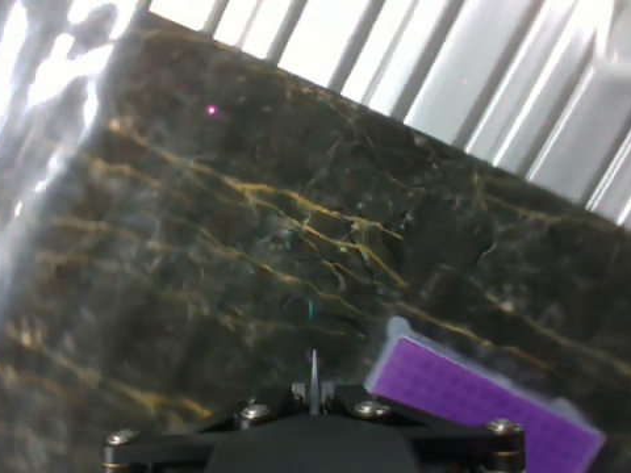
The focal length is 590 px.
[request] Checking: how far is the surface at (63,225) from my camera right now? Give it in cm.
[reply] It's 35.6 centimeters away.
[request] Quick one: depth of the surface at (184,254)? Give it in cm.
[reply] 35.4 centimeters, roughly.
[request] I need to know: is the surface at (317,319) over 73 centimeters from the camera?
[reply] no
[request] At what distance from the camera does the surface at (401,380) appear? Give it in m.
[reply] I'd estimate 0.311 meters.
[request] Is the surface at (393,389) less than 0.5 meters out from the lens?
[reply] yes
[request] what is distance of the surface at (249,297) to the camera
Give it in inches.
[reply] The depth is 14.0 inches.
